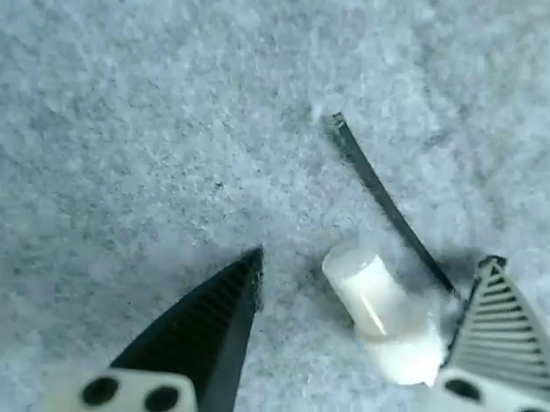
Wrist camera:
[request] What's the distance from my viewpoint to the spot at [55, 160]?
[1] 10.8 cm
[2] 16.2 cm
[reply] 1
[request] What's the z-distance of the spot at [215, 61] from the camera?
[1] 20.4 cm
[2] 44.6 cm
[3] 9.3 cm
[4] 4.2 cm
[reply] 3
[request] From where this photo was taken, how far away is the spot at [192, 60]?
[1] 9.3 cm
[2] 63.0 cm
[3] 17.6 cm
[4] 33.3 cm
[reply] 1
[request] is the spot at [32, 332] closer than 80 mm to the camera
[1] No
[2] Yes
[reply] 1
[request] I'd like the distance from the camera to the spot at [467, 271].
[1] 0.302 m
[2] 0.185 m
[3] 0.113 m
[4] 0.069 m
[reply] 3
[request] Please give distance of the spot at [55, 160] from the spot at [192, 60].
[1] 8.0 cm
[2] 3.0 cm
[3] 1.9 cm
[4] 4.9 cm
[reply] 4
